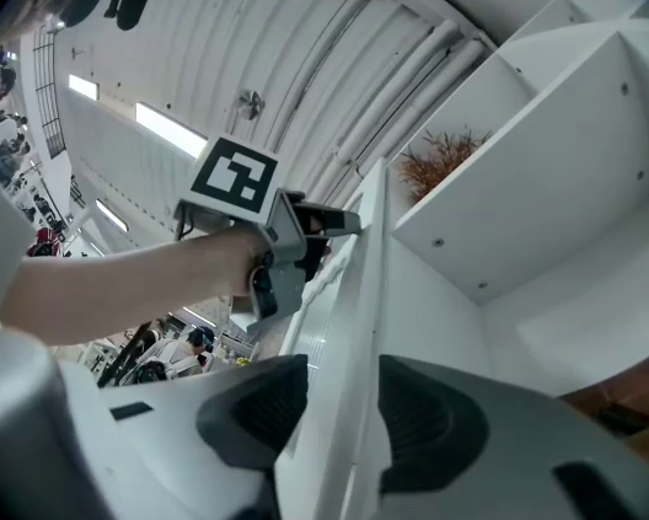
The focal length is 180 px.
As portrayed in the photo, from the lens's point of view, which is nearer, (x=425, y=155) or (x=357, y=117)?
(x=425, y=155)

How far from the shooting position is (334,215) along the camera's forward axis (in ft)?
0.633

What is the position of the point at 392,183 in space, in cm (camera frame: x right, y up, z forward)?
(13.6, 15.6, 34.5)

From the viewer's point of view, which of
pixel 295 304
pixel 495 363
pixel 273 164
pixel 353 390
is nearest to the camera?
pixel 353 390

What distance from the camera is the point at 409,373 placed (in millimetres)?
71

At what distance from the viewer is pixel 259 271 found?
158 mm

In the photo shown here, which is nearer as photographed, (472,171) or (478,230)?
(472,171)

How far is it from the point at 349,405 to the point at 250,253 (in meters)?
0.136

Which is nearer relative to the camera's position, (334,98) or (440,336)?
(440,336)

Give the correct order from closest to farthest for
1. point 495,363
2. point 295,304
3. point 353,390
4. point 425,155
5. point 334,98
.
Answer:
point 353,390 → point 295,304 → point 495,363 → point 425,155 → point 334,98

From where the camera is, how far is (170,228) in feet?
9.127

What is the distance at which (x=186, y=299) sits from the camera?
0.432 ft

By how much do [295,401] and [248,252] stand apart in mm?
115

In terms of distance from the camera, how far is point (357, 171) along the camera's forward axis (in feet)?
3.471

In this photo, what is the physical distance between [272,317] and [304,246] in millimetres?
66

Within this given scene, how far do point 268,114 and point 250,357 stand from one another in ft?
9.718

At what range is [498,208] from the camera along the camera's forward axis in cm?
15.6

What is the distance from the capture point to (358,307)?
15.2cm

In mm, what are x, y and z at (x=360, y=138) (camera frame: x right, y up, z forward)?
(191, 678, 910)

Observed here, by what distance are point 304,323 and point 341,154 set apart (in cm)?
100.5

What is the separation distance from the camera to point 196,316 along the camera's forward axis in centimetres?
500.2

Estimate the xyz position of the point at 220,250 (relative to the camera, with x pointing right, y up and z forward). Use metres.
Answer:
(-0.083, 0.008, 0.140)

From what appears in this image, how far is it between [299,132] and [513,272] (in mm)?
1619
